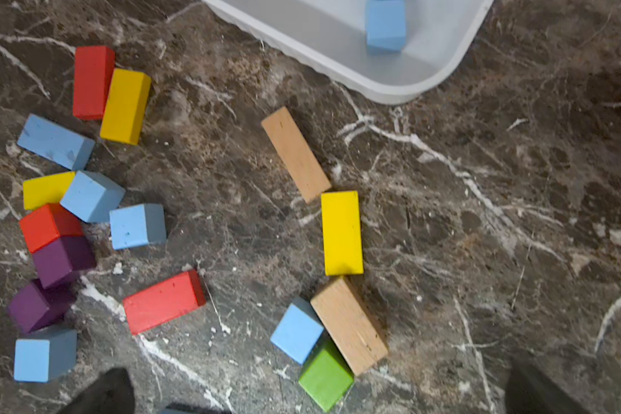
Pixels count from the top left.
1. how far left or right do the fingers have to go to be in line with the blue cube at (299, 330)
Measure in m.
left 0.015 m
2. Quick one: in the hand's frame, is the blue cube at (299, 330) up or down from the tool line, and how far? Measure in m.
down 0.136 m
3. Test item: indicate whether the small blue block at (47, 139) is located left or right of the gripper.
left
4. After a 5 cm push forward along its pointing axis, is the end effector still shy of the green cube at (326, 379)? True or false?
true
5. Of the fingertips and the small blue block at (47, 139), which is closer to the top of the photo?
the small blue block at (47, 139)
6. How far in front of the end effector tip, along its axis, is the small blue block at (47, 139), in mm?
246 mm
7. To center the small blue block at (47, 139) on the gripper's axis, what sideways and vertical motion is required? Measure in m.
left 0.242 m and down 0.040 m
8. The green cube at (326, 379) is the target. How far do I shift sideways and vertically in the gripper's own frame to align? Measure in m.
right 0.005 m and down 0.160 m
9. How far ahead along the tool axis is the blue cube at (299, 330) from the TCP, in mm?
137 mm
